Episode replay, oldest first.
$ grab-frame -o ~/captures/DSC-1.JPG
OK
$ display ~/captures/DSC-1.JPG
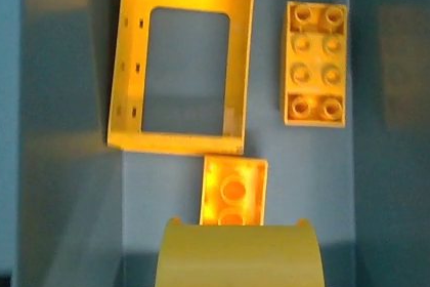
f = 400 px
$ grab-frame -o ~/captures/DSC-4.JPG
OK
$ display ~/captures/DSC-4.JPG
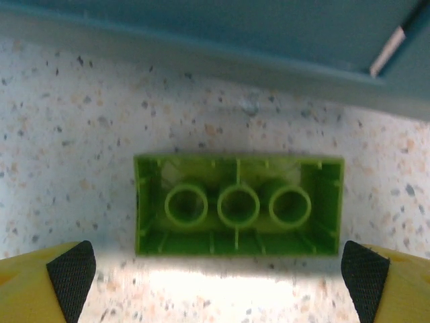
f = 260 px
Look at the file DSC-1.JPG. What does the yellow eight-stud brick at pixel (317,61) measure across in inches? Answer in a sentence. The yellow eight-stud brick at pixel (317,61) is roughly 1.3 in across.
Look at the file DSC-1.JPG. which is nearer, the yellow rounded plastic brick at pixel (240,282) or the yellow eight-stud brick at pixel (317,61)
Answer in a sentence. In the comparison between the yellow rounded plastic brick at pixel (240,282) and the yellow eight-stud brick at pixel (317,61), the closer to the camera is the yellow rounded plastic brick.
